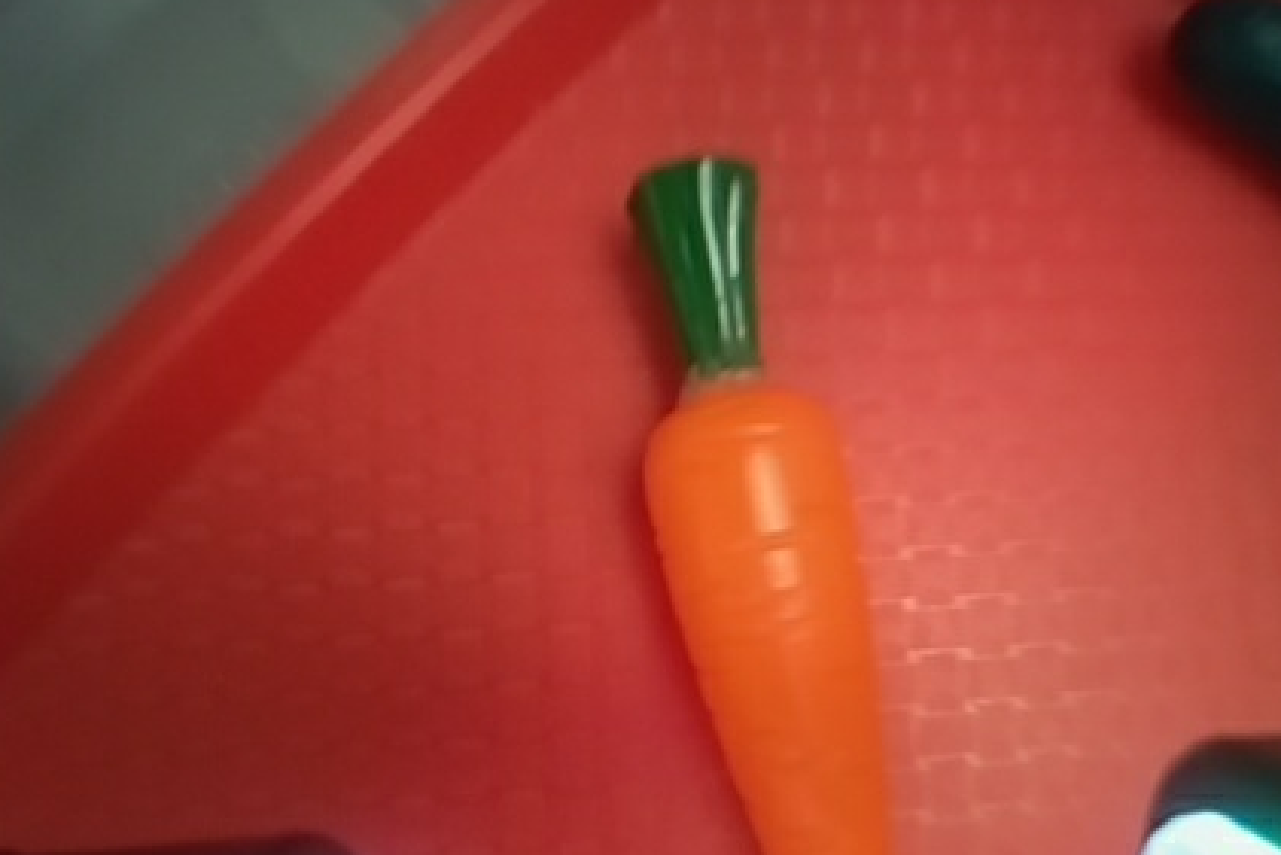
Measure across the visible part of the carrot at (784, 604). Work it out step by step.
Actual span: about 2.6 cm
Opposite edges: (676, 626), (867, 588)
Span in the image = sqrt((867 - 676)^2 + (626 - 588)^2) = 195 px
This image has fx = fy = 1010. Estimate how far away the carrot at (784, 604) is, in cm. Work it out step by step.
Distance from the camera = focal length * actual span / span in the image = 1010 * 2.6 / 195 = 13.5 cm
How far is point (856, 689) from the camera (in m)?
0.14
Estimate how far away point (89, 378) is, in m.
0.13
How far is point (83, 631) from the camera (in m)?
0.14
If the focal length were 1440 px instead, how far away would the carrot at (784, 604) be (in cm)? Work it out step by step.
Distance from the camera = focal length * actual span / span in the image = 1440 * 2.6 / 195 = 19.2 cm
